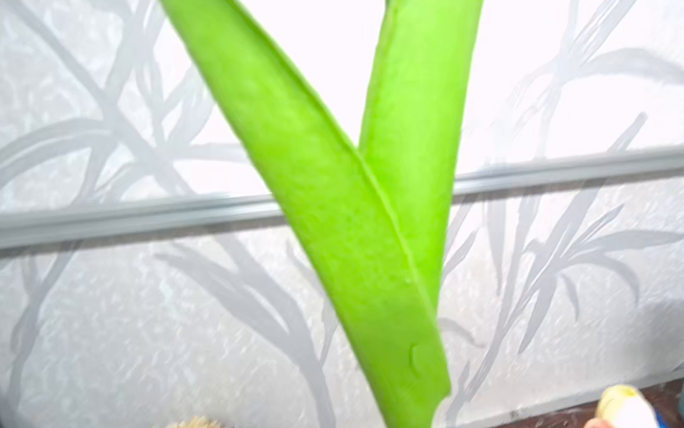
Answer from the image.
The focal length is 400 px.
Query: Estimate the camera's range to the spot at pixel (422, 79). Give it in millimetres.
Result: Roughly 72 millimetres from the viewpoint.
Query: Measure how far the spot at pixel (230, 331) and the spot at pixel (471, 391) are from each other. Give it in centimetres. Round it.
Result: Estimated: 40 centimetres.
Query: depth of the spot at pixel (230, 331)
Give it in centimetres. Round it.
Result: Somewhere near 57 centimetres.
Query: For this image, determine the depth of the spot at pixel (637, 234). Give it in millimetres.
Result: Estimated at 596 millimetres.
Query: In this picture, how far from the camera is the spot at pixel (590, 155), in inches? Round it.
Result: Close to 21 inches.
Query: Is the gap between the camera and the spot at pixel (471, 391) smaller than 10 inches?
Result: Nope.
